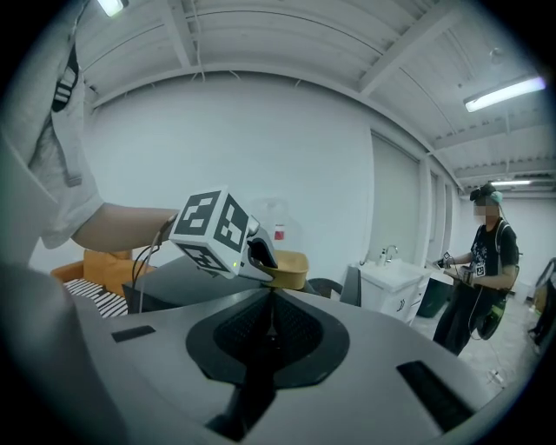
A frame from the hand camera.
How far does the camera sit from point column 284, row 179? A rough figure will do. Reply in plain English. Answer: 108 centimetres or so.
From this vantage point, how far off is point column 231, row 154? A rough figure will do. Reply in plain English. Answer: About 100 centimetres.
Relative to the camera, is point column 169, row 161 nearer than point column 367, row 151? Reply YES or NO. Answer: YES
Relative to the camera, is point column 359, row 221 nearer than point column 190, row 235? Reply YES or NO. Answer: NO
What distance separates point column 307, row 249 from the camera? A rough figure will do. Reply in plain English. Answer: Approximately 115 centimetres.
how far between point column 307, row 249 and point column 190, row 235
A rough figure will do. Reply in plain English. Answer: Looks like 111 centimetres.
